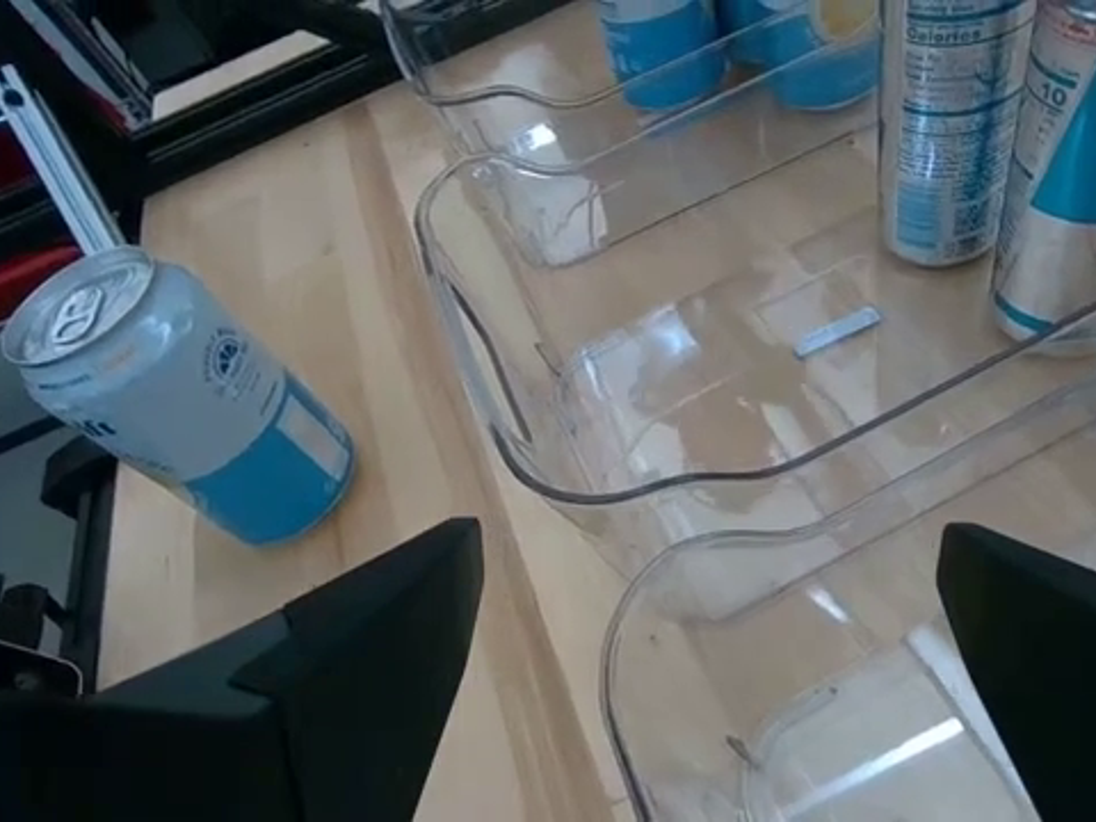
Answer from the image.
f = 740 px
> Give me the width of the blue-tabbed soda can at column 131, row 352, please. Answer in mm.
61 millimeters
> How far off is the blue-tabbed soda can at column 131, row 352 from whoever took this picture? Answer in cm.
24.2 centimeters
